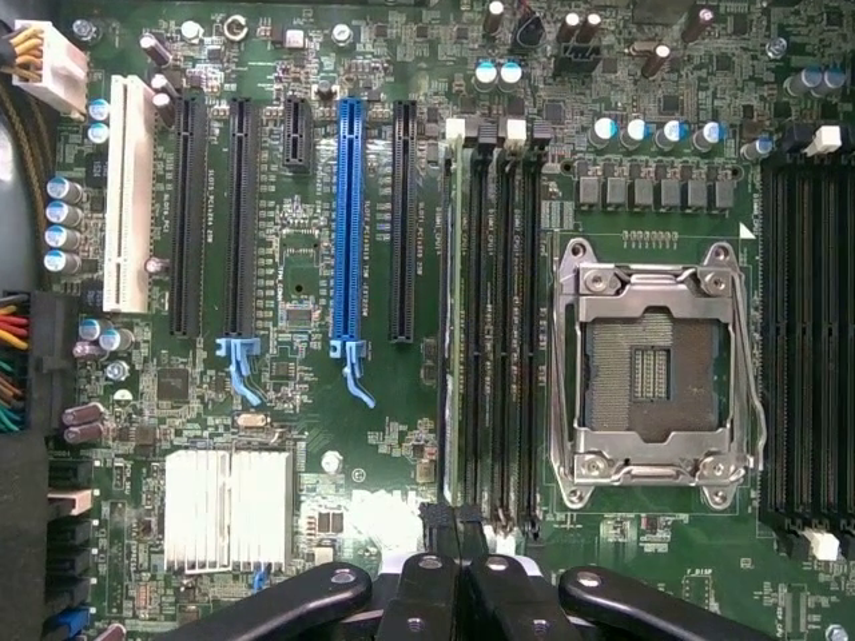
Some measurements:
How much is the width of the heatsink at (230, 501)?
Around 1.8 in, I'd say.
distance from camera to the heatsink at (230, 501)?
About 7.5 in.
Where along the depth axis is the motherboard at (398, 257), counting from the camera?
Its depth is about 7.9 in.
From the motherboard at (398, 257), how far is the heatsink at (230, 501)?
Around 4.3 in, point to point.
